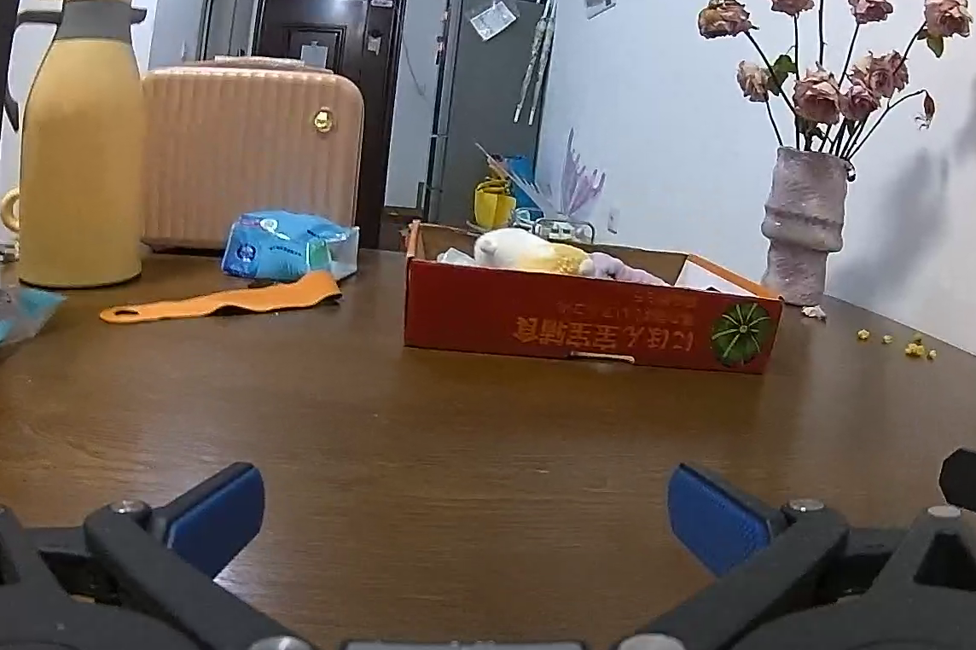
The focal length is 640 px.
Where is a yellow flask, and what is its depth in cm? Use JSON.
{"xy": [84, 144], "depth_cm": 52.3}
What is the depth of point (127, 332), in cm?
45.4
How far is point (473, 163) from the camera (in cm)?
333.4
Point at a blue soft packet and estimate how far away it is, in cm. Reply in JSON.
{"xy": [284, 246], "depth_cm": 65.8}
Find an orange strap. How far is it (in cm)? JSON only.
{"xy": [224, 304], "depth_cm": 53.9}
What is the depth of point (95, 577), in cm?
7.7
